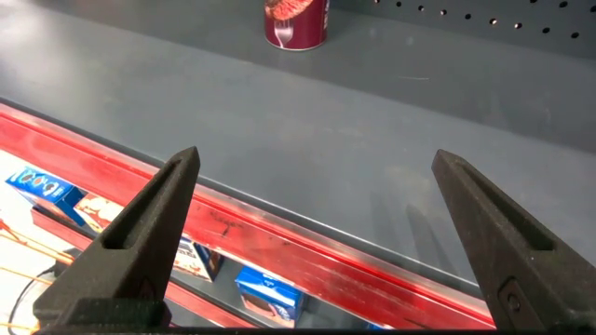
**Give the 3D distance separating the point at (156,125) and the point at (386,77).
1) 8.2 centimetres
2) 79.7 centimetres
3) 17.5 centimetres
4) 37.3 centimetres**
3

**which one is more distant the point at (20,182) or the point at (336,24)
1) the point at (336,24)
2) the point at (20,182)**
2

**Can you tell how far the point at (156,125) is from the camera?
1) 5.0 centimetres
2) 21.1 centimetres
3) 10.3 centimetres
4) 43.4 centimetres**
2

